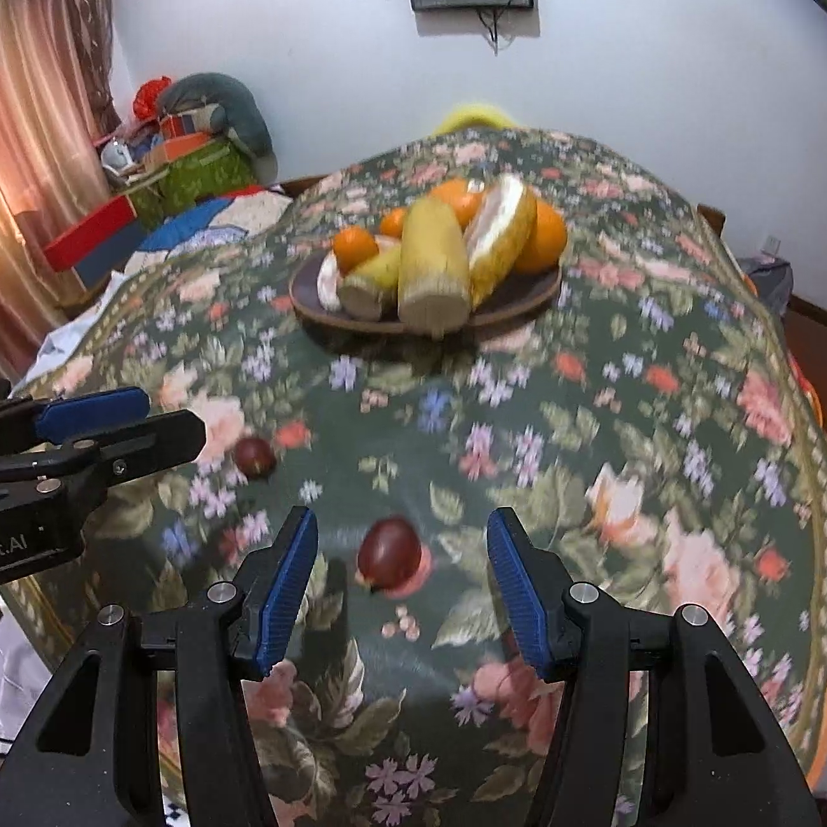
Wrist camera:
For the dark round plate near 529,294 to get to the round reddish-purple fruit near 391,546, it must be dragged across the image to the left.
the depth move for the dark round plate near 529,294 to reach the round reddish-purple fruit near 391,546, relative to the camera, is closer
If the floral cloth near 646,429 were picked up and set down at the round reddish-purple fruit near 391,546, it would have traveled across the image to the left.
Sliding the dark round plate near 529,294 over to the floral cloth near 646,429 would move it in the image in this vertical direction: down.
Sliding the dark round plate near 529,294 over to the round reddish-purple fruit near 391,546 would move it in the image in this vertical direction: down.
